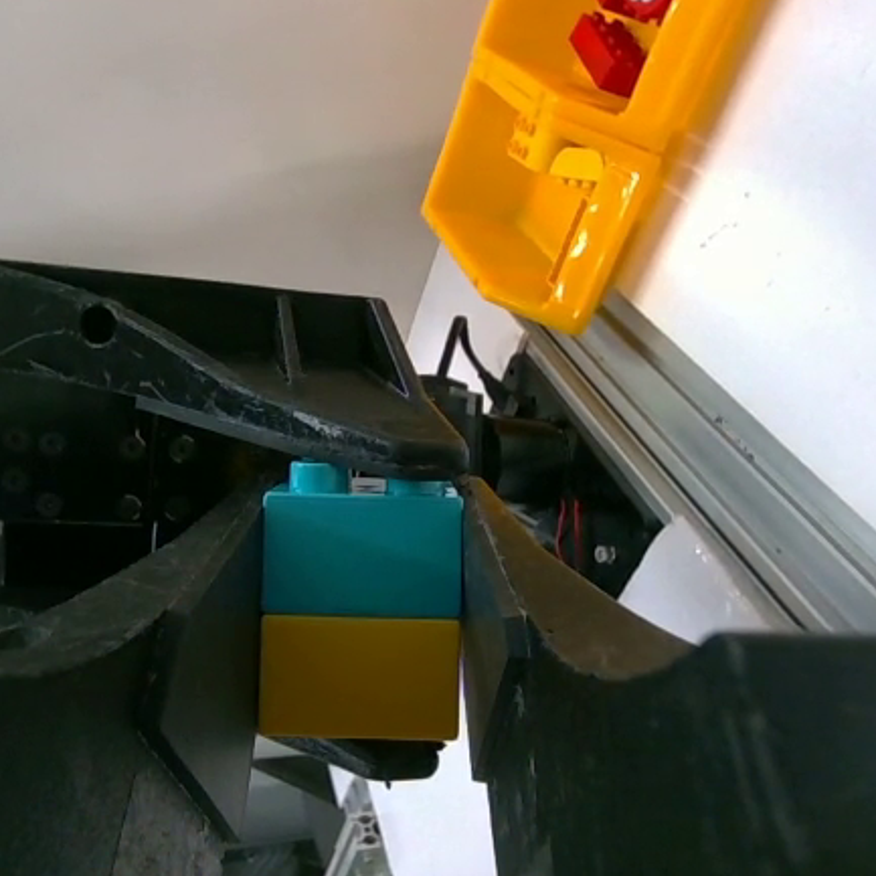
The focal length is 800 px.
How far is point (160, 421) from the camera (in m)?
0.191
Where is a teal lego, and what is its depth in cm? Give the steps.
Position in the image: (346, 555)
Edges: (360, 615), (365, 493)
Span in the image = √((365 − 360)² + (615 − 493)²) = 122 px
Actual span ≈ 1.9 cm
Depth = focal length × actual span ÷ span in the image = 800 × 1.9 ÷ 122 = 12.5 cm
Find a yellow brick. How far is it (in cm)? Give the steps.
Position in the image: (336, 676)
Edges: (262, 675), (458, 680)
Span in the image = √((458 − 262)² + (680 − 675)²) = 196 px
Actual span ≈ 3.0 cm
Depth = focal length × actual span ÷ span in the image = 800 × 3.0 ÷ 196 = 12.2 cm
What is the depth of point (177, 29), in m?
0.600
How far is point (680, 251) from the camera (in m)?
0.454
